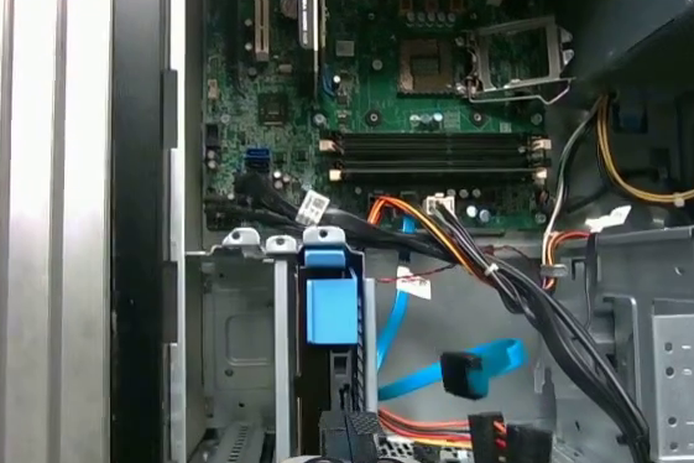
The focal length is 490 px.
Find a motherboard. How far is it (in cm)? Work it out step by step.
Pixel: (374, 68)
Endpoints: (204, 87), (561, 87)
Span in pixels = 561 - 204 = 357 px
Real span ≈ 24.5 cm
Distance from the camera = focal length · real span / span in pixels = 490 · 24.5 / 357 = 33.6 cm
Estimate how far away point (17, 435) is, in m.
0.350
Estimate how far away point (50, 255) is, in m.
0.358
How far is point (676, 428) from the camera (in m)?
0.198
